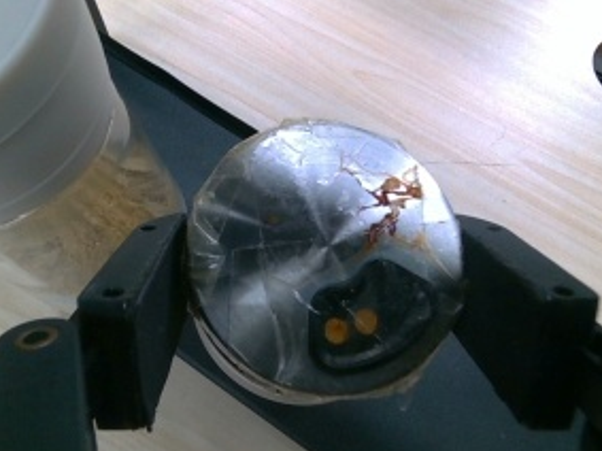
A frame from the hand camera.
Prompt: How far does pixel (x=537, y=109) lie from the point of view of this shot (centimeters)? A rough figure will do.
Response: Roughly 26 cm.

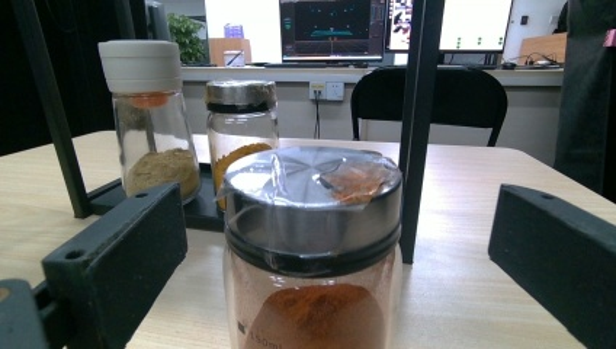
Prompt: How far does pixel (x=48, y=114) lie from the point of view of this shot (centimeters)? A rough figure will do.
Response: Roughly 31 cm.

